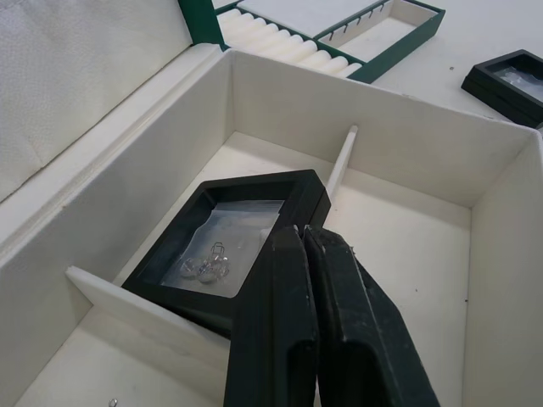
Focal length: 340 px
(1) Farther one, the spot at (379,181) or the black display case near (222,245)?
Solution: the spot at (379,181)
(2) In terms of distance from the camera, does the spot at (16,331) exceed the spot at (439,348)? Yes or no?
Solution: no
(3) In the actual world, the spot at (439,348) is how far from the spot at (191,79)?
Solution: 0.168 metres
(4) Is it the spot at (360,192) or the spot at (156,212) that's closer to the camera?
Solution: the spot at (156,212)
